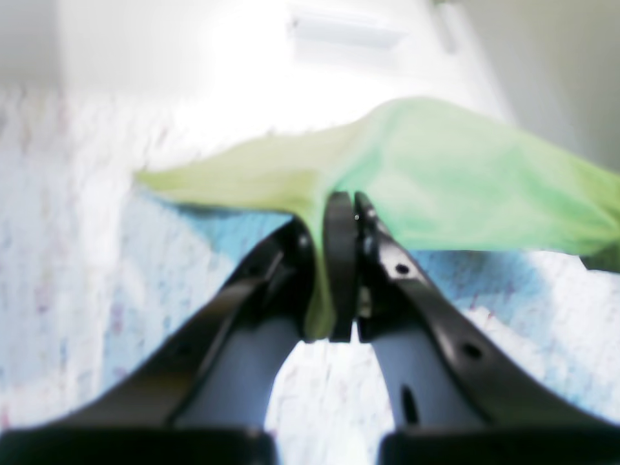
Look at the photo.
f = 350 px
<question>Which is the far one, pixel (181, 357) or pixel (285, 264)?</question>
<answer>Pixel (285, 264).</answer>
<question>Given pixel (101, 92) and pixel (258, 325), return the one farther from the camera.</question>
<answer>Pixel (101, 92).</answer>
<question>Tell me the distance between the camera and pixel (39, 329).</question>
<answer>34.2cm.</answer>
